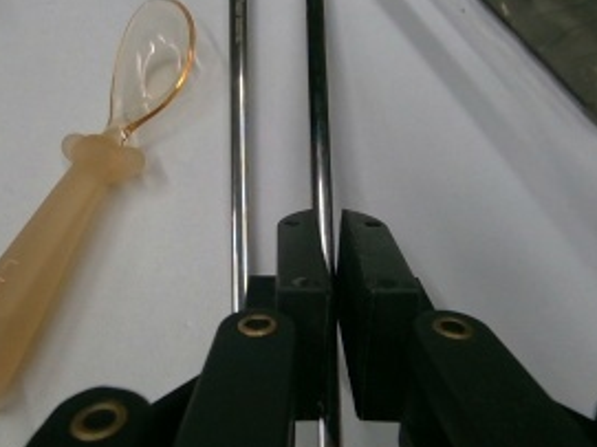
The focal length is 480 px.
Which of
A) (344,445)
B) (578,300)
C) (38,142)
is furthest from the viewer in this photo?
(38,142)

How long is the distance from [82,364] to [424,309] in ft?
0.30

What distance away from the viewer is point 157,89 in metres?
0.16

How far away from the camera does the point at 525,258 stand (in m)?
0.13

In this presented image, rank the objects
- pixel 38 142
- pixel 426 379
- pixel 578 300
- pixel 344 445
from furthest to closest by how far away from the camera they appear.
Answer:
1. pixel 38 142
2. pixel 578 300
3. pixel 344 445
4. pixel 426 379

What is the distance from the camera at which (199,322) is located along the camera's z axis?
0.411 ft

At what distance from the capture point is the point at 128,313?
127mm

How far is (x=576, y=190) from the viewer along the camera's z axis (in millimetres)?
139

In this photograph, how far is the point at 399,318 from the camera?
7.3 cm

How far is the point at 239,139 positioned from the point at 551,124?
9.6 cm

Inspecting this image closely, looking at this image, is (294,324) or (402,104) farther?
(402,104)

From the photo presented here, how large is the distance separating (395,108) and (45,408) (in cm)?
12.9

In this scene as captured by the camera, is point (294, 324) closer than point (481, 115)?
Yes

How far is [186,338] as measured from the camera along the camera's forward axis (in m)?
0.12

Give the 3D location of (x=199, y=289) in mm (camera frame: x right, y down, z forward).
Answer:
(-27, 18, 129)

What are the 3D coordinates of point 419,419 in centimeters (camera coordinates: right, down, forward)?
(1.7, 2.8, 6.8)

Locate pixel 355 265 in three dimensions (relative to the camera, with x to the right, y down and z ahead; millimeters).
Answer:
(10, 7, 82)

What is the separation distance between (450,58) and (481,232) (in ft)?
0.20

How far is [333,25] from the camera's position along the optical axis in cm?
16.7

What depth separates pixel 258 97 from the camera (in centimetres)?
15.4

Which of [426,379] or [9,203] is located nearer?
[426,379]

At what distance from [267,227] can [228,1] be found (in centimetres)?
9.3

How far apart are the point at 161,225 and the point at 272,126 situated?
4.6 centimetres
